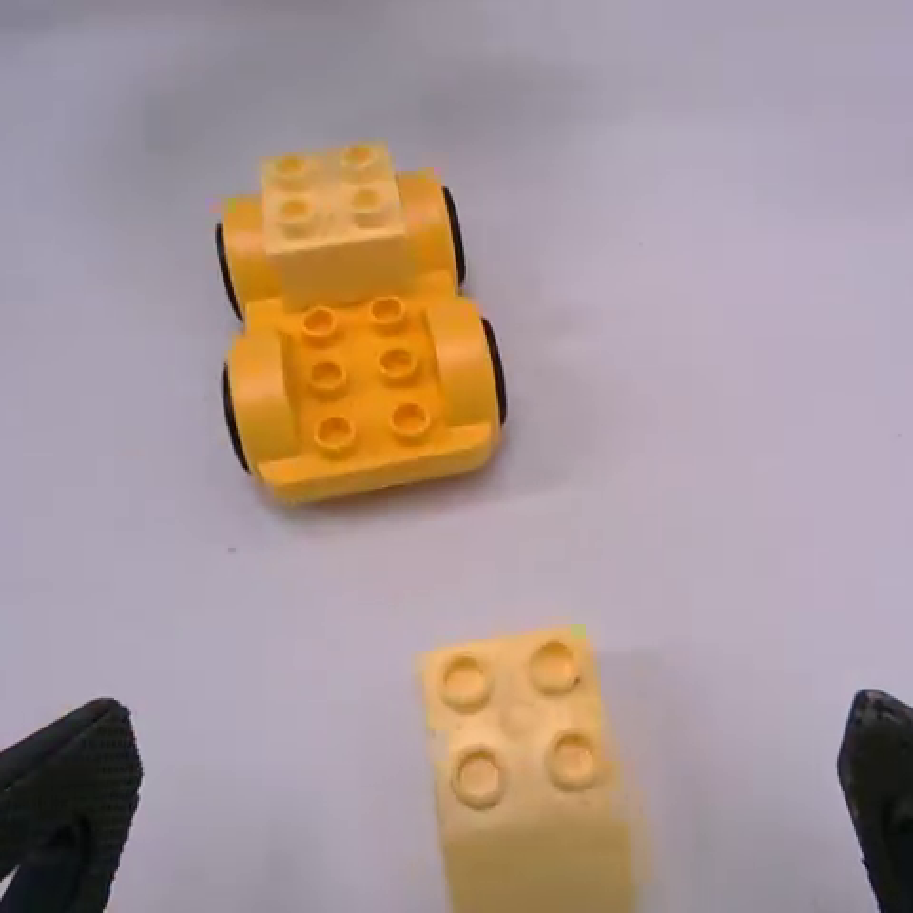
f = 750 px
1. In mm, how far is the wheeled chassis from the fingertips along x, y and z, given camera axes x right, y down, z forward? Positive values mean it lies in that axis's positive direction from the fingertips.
-25, -47, 69
